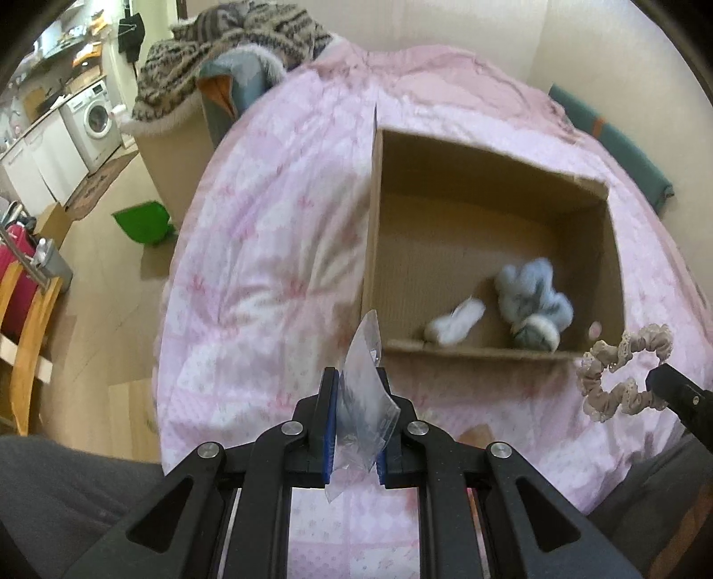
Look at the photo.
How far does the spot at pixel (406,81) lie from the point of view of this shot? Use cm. 84.6
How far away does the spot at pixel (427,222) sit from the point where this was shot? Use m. 0.299
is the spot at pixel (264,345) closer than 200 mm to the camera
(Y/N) N
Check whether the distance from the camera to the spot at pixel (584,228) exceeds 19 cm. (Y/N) Y
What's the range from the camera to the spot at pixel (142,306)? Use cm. 80.7
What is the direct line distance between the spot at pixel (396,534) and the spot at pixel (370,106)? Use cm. 79.5
